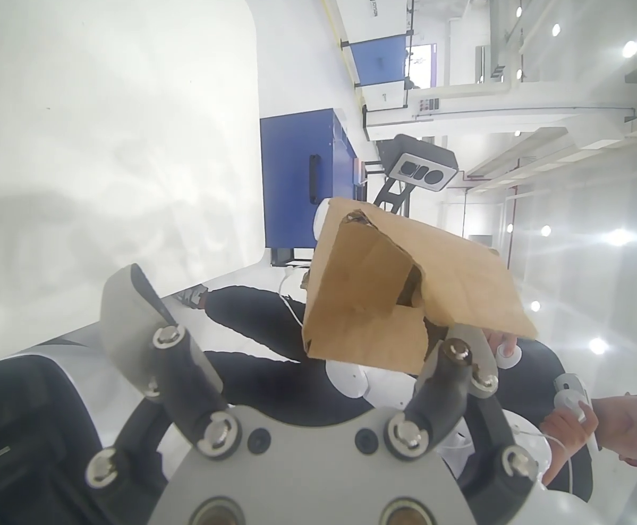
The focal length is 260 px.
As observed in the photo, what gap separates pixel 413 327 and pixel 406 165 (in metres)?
0.17

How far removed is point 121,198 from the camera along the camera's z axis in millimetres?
309

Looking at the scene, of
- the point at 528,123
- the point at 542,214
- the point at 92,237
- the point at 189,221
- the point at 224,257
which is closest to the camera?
the point at 92,237

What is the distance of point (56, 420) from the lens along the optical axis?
519mm

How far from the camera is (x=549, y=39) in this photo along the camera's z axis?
4.16 meters

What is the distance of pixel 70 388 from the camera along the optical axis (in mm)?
518

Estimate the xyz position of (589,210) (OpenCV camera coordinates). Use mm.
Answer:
(5174, -993, 4515)

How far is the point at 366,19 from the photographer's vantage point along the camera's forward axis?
3.51 m

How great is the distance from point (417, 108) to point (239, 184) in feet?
20.74

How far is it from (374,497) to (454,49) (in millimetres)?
7470

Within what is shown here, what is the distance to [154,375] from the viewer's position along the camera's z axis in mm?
69

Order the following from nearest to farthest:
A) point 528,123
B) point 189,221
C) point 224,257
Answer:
1. point 189,221
2. point 224,257
3. point 528,123

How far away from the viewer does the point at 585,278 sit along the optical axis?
14.360 ft

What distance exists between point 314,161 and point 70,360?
783 mm

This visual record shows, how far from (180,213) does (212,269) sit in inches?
4.75

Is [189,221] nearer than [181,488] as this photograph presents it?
No

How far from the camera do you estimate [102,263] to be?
0.29 metres

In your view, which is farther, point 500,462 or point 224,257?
point 224,257

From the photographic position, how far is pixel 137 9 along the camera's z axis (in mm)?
302

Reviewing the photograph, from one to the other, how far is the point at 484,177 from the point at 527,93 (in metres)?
2.71

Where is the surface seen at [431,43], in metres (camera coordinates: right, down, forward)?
(2.428, -4.697, 5.223)

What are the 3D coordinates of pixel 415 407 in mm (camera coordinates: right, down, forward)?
(26, 38, 66)

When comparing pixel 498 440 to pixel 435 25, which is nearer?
pixel 498 440
